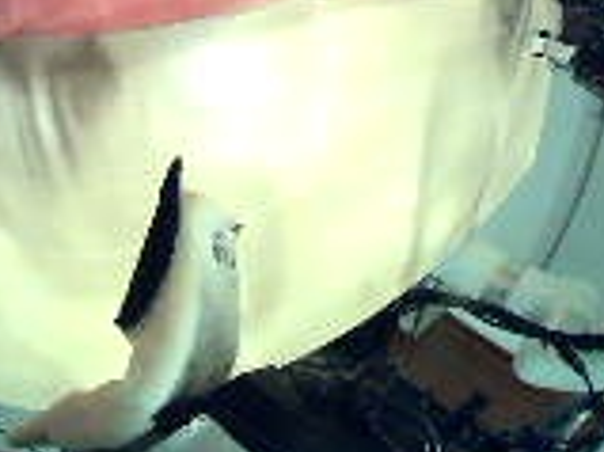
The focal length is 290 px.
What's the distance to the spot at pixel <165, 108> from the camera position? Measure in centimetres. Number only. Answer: 12.1
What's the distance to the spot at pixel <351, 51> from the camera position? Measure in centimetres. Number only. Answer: 15.4
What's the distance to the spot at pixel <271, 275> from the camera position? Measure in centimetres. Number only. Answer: 24.1
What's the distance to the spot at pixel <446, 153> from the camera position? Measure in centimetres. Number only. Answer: 29.2
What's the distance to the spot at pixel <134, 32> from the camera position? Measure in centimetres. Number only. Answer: 9.1
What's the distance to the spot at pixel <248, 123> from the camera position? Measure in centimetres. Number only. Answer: 14.9
